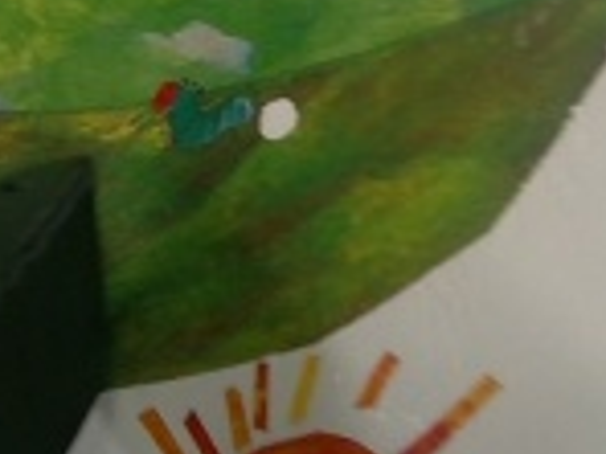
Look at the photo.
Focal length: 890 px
How far off is pixel <333, 137> from whoever took this picture? Answer in a sentence. -> Along the camera's viewing axis, pixel <333, 137> is 4.7 inches out.
How far off is pixel <493, 30> from whoever took this picture? Answer in a sentence. -> Along the camera's viewing axis, pixel <493, 30> is 4.5 inches out.
How far off is pixel <423, 443> from whoever took this picture? Answer in a sentence. -> Along the camera's viewing axis, pixel <423, 443> is 4.0 inches out.
How far off is pixel <485, 292> from whoever took this picture? Answer in a sentence. -> Along the camera's viewing axis, pixel <485, 292> is 4.1 inches out.
How far off is pixel <579, 67> from whoever took this picture? Answer in a sentence. -> Along the camera's viewing axis, pixel <579, 67> is 4.2 inches out.
